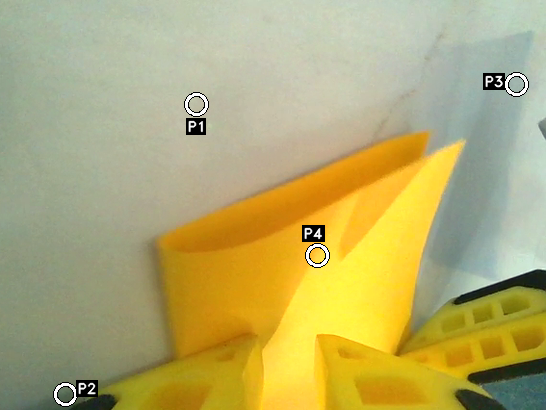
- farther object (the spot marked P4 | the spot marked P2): the spot marked P4
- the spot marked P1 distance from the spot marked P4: 51 millimetres
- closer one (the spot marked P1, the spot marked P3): the spot marked P1
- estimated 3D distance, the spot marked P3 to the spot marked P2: 227 millimetres
